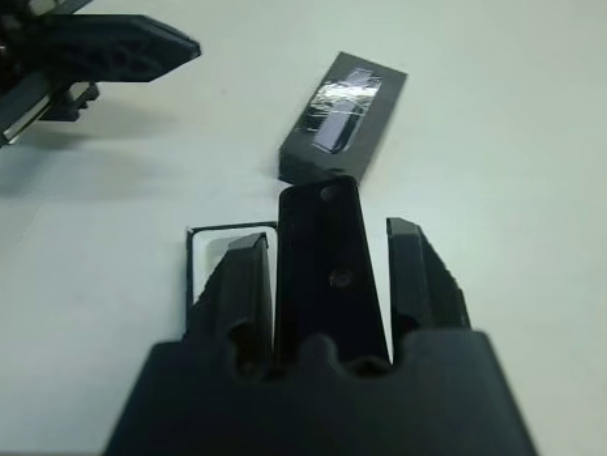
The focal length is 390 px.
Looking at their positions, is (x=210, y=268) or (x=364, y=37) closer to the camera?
(x=210, y=268)

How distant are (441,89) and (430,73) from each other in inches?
0.80

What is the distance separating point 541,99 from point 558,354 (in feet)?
0.738

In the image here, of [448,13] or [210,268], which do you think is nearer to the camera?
[210,268]

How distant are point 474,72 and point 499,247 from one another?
7.05 inches

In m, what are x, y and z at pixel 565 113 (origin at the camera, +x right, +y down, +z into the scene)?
(0.221, -0.097, 0.318)

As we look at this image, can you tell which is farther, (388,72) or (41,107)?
(388,72)

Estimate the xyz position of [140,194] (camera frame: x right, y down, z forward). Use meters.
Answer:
(-0.099, -0.020, 0.243)

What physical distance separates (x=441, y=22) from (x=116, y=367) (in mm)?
392

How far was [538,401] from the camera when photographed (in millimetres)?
189

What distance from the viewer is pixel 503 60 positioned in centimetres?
35.0

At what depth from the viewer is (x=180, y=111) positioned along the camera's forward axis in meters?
0.283

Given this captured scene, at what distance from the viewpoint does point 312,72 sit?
319 mm

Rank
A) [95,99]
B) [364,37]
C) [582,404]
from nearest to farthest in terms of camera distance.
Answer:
[582,404] < [95,99] < [364,37]

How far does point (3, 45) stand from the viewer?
0.221m

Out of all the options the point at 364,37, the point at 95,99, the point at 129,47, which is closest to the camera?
the point at 129,47

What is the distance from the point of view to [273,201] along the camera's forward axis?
0.247 m

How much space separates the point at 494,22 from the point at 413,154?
0.213 meters

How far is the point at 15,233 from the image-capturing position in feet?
0.731

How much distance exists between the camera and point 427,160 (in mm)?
277

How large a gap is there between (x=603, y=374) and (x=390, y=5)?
1.167 ft

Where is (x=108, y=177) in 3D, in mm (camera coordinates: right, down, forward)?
(-119, -31, 248)

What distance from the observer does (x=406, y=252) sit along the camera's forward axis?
0.094 m
